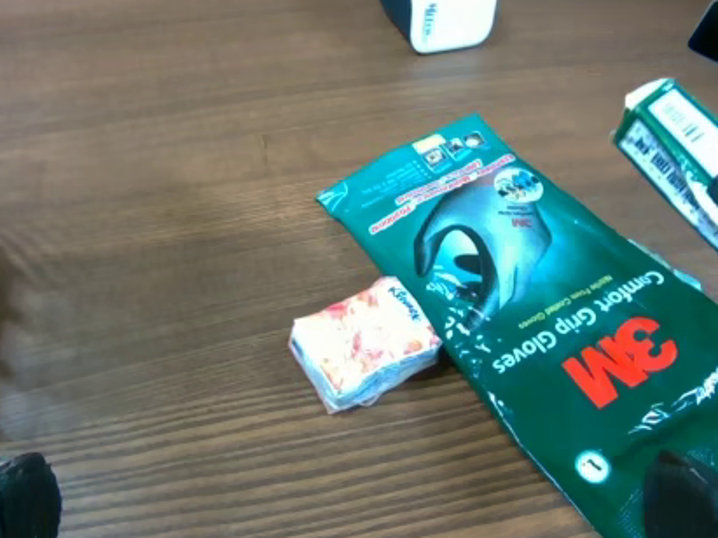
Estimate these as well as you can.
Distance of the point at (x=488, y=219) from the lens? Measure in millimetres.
381

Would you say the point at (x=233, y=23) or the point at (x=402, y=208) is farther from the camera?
point at (x=233, y=23)

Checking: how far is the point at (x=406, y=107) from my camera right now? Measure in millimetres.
488

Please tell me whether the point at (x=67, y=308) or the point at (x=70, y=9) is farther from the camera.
point at (x=70, y=9)

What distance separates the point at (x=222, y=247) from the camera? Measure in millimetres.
378

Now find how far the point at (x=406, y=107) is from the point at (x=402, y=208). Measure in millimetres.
135

